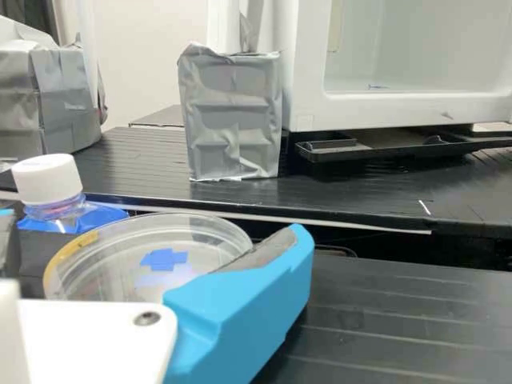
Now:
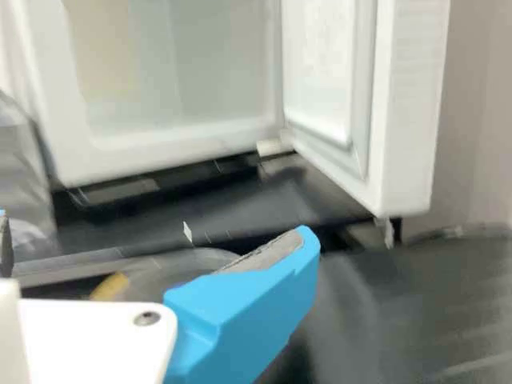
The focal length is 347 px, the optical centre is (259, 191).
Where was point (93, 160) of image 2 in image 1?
[321, 110]
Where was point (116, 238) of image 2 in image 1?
[341, 193]
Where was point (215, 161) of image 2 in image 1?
[429, 131]
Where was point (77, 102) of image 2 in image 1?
[324, 46]
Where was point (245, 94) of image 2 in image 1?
[476, 58]
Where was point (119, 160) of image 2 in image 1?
[342, 114]
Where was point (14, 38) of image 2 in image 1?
out of view
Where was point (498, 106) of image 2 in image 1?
out of view
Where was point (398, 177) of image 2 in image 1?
out of view
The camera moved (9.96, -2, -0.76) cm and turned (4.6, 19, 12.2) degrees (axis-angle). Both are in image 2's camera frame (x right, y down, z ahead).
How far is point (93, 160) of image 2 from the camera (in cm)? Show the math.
Same point in image 1: (321, 110)
Lens distortion: small
With the camera's turn undone = (321, 110) rotated by (-4.6, -19, -12.2) degrees = (190, 140)
Parallax in x = 190 - 93 = 97 px
Pixels from centre = 190 - 259 = -69 px
Depth = (focal length · move right - pixels from centre · move ahead) / parallax = (347 · 9.96 - (-69) · (-0.76)) / 97 = (3456.12 - 52.44) / 97 = 3403.68 / 97 = 35.1 cm
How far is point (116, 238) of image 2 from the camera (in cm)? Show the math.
Same point in image 1: (341, 193)
Lens distortion: small
With the camera's turn undone = (341, 193) rotated by (-4.6, -19, -12.2) degrees = (227, 216)
Parallax in x = 227 - 116 = 111 px
Pixels from centre = 227 - 259 = -32 px
Depth = (focal length · move right - pixels from centre · move ahead) / parallax = (347 · 9.96 - (-32) · (-0.76)) / 111 = (3456.12 - 24.32) / 111 = 3431.8 / 111 = 30.9 cm
